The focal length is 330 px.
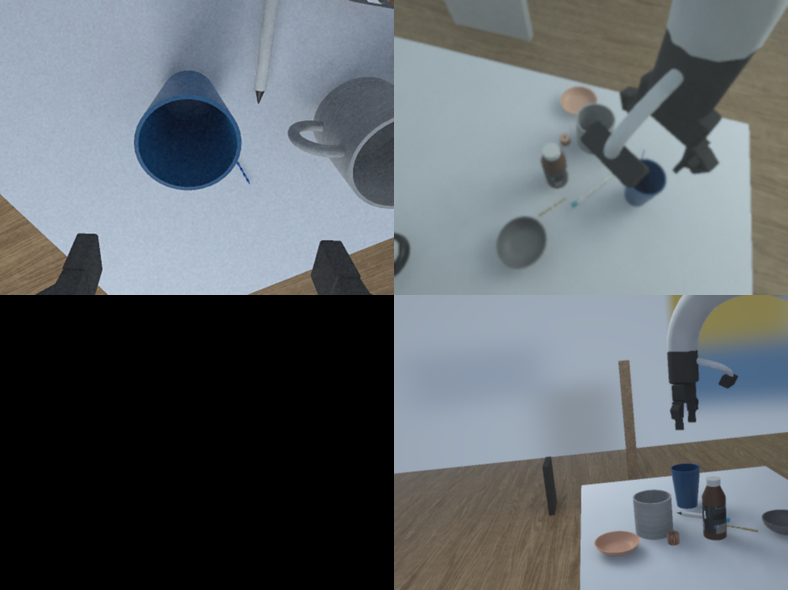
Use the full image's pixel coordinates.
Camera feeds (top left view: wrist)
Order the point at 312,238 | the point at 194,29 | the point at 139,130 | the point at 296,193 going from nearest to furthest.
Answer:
the point at 139,130 → the point at 194,29 → the point at 296,193 → the point at 312,238

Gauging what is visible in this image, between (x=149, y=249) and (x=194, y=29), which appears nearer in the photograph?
(x=194, y=29)

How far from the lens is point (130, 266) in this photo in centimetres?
42.5

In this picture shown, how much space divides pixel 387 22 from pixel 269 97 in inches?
4.51

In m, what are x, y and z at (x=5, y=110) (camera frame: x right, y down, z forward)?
(-0.191, -0.036, 0.323)

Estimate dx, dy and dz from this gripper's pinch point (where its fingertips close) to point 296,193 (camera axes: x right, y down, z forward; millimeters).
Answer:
(106, 9, 248)

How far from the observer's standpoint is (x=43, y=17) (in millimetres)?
284

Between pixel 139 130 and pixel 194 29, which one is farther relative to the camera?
pixel 194 29

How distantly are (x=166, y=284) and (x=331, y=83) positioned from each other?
31.7cm

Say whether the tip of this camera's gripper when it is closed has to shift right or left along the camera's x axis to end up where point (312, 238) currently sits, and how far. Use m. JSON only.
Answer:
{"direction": "right", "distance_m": 0.134}

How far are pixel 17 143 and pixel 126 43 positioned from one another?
15.9 centimetres

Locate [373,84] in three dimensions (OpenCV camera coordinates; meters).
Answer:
(0.152, -0.054, 0.295)

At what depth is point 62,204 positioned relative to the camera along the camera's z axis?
1.238 ft

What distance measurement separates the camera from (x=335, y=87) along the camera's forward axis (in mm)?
319

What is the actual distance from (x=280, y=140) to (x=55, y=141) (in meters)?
0.232

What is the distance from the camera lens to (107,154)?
34.8 cm

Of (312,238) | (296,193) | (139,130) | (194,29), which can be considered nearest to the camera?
(139,130)

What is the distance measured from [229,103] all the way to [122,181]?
0.145m

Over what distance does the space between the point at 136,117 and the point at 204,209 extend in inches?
5.28

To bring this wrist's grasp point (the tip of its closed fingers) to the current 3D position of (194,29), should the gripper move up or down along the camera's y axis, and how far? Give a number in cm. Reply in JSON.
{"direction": "up", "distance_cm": 14.5}

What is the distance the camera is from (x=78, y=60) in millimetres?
302

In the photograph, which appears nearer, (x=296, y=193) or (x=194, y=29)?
(x=194, y=29)

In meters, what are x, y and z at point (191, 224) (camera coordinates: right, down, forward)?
(-0.006, 0.092, 0.394)

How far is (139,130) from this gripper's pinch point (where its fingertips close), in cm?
11.8

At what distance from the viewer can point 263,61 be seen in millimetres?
296

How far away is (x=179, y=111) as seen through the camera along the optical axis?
12.72 inches

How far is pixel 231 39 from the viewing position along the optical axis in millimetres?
297
